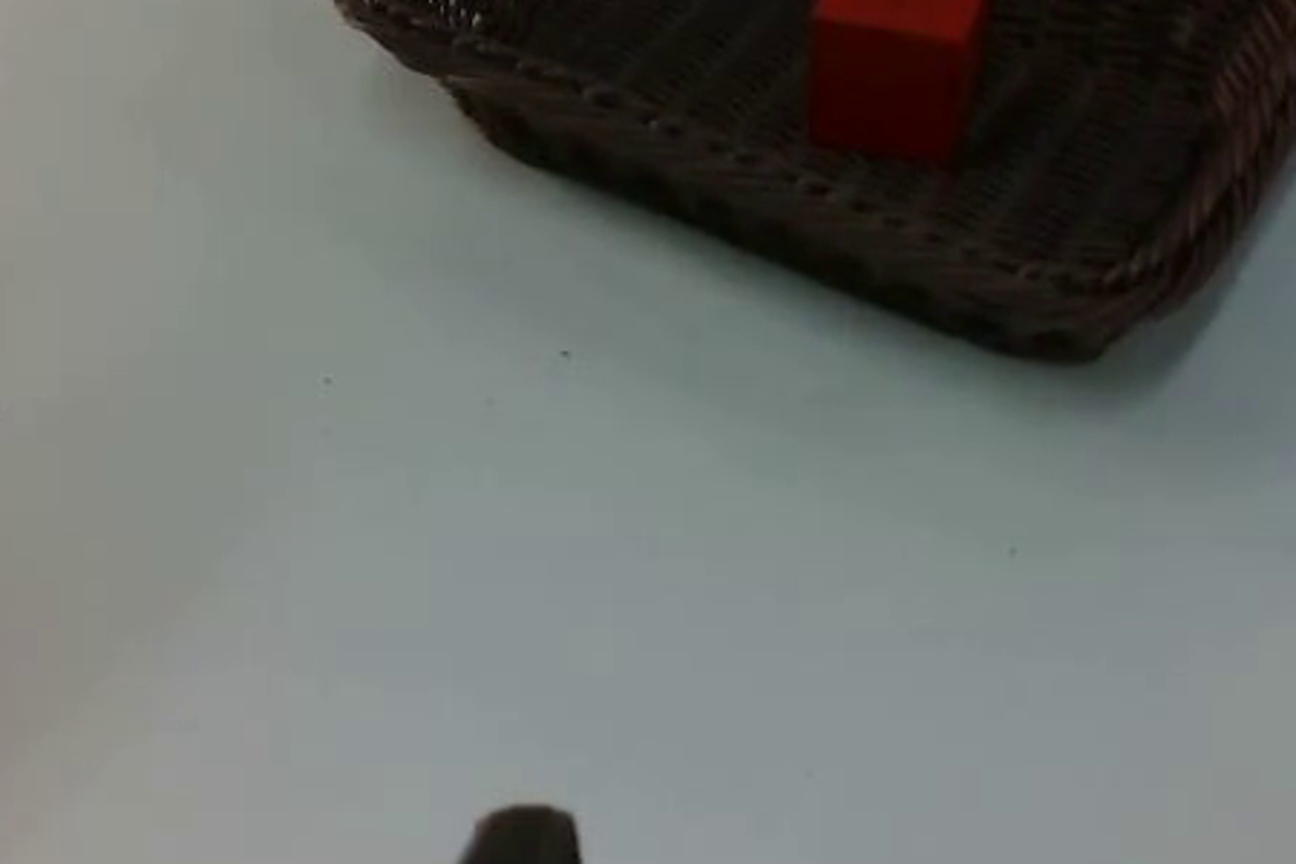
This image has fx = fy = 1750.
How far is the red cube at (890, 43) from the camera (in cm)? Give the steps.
Actual span ≈ 5.2 cm
Endpoints: (813, 30), (980, 58)
Apparent span = √((980 − 813)² + (58 − 30)²) = 169 px
Depth = focal length × actual span / apparent span = 1750 × 5.2 / 169 = 53.8 cm
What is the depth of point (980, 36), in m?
0.552
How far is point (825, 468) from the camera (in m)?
0.501
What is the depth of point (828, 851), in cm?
42.3
